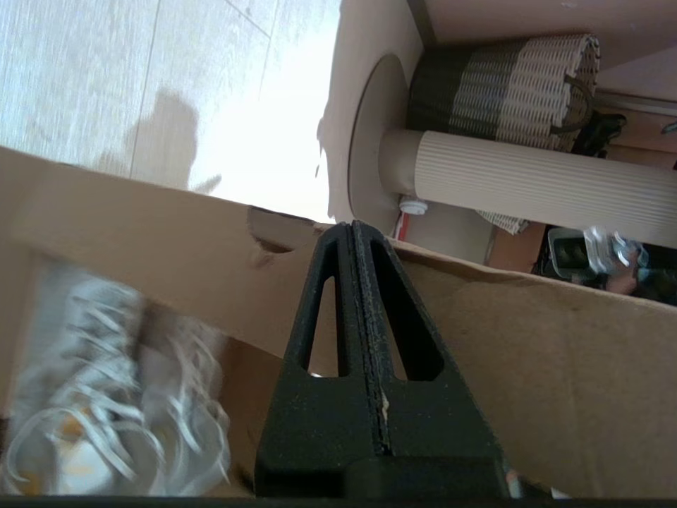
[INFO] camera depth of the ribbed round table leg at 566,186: 990 millimetres.
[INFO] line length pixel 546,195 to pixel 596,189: 95 millimetres.
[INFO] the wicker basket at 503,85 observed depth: 1124 millimetres.
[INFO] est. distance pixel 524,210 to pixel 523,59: 371 millimetres.
